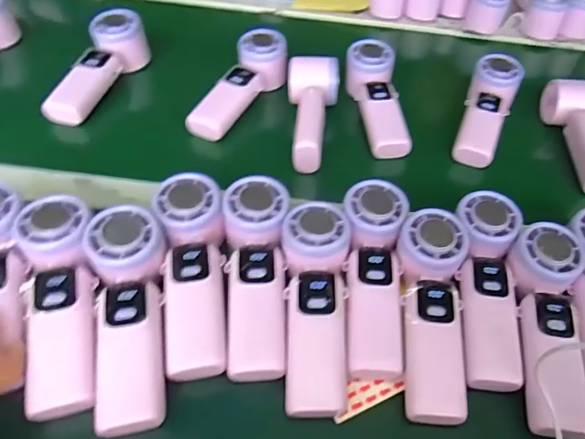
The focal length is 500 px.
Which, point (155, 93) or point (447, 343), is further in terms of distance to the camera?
point (155, 93)

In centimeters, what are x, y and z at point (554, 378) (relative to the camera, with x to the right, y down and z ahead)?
(19.9, 12.0, 35.7)

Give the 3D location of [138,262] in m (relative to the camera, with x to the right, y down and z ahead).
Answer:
(-0.116, 0.033, 0.392)

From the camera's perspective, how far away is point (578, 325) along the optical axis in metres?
0.368

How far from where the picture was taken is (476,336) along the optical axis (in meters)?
0.371

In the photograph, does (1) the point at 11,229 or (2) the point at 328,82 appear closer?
(1) the point at 11,229

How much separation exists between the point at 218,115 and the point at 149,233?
0.680 ft

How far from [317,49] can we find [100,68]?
440 mm

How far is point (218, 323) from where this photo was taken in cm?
38.2

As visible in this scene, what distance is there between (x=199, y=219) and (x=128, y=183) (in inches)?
5.57

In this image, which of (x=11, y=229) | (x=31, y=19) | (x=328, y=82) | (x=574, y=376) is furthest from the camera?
(x=31, y=19)

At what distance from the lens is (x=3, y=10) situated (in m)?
0.667

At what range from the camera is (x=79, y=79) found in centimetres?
57.7

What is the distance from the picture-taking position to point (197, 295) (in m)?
0.393

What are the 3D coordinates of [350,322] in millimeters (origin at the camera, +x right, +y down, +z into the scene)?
(45, 79, 378)

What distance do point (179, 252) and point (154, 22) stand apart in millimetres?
601

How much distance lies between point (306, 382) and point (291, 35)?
2.369ft

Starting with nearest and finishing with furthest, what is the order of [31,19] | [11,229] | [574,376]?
1. [574,376]
2. [11,229]
3. [31,19]

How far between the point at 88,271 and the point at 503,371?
1.062 feet

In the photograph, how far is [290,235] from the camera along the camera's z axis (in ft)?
1.325

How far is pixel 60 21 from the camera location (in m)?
0.845

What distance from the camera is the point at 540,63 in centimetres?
75.9

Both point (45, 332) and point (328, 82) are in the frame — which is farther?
point (328, 82)
